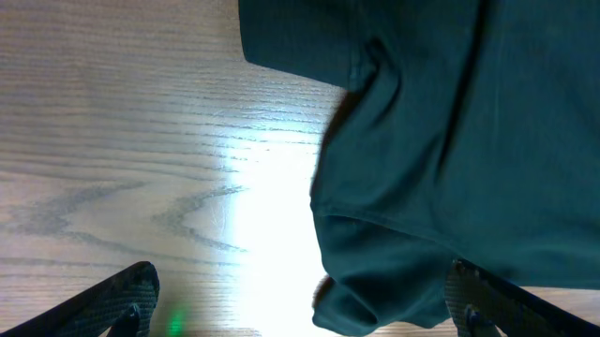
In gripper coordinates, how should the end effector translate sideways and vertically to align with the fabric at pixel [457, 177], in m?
0.119 m right and 0.036 m down
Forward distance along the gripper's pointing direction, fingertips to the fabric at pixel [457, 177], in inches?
Approximately 5.3 in
